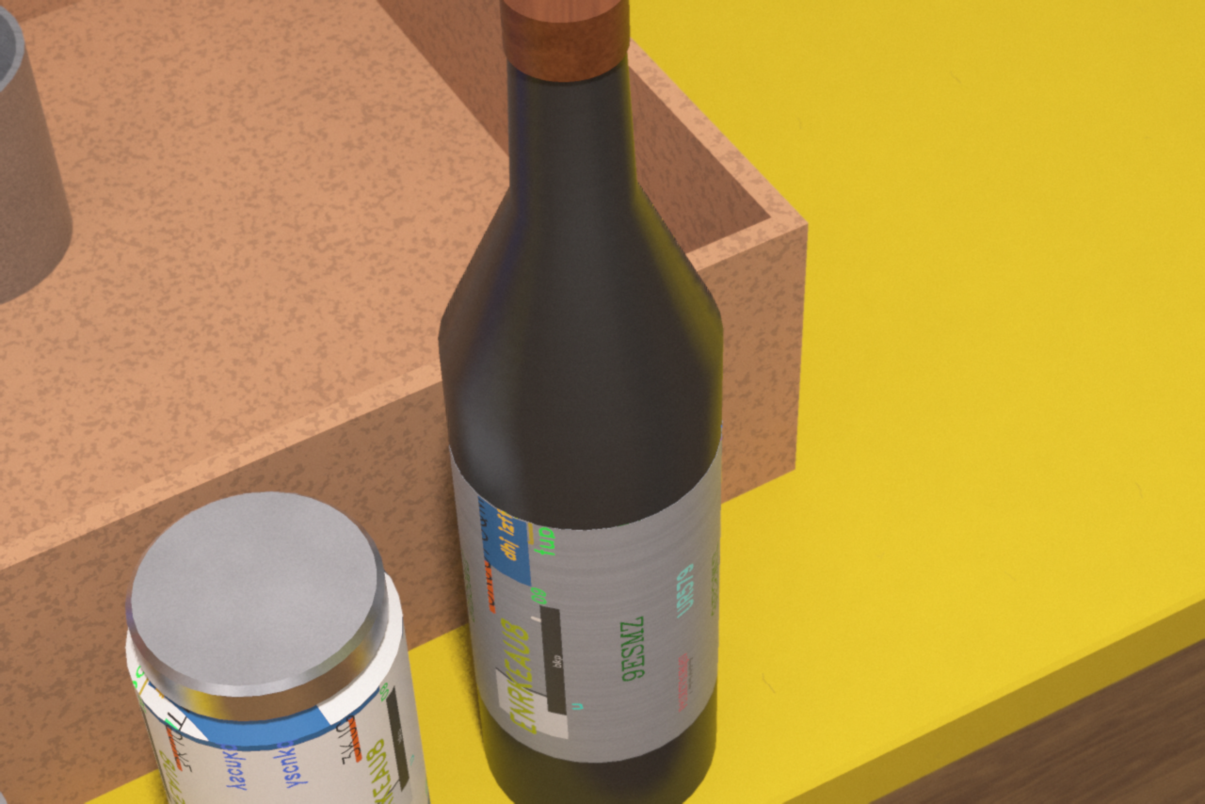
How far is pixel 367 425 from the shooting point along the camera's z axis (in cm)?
68.3

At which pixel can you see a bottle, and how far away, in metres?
(586, 442), 0.581 metres

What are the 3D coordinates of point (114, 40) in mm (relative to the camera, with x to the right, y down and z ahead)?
(-212, -157, 991)

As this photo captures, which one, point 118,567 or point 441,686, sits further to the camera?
point 441,686

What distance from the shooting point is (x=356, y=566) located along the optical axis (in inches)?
24.21

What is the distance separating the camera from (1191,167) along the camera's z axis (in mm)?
921

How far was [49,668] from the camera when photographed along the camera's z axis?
2.230 feet

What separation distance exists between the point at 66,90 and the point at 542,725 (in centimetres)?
42.4

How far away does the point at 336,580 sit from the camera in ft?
2.01

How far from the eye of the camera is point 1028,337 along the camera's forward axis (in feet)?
2.82

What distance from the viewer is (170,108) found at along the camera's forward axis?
3.146 feet

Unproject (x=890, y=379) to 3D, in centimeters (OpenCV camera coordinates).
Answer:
(10.7, -0.8, 84.6)

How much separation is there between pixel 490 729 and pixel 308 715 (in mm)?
116

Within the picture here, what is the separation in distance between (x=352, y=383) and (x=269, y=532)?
0.749ft

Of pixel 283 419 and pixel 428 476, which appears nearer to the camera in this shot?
pixel 428 476

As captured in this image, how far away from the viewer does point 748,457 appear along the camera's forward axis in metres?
0.80

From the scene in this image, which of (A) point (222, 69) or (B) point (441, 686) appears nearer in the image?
(B) point (441, 686)

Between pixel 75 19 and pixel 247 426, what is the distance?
263 millimetres
